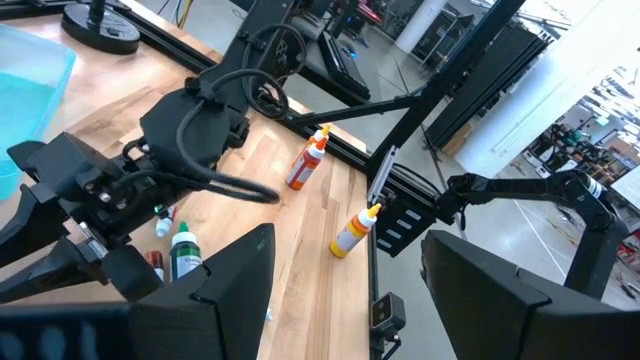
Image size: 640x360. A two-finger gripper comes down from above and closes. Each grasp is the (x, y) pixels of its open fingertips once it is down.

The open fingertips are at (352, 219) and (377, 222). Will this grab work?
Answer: Yes

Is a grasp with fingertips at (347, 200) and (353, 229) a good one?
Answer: No

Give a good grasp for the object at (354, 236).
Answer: [[361, 205], [368, 235]]

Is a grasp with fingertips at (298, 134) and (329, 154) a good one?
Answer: Yes

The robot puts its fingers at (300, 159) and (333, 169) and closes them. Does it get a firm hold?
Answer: No

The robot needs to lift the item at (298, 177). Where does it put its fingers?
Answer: [[301, 140], [327, 152]]

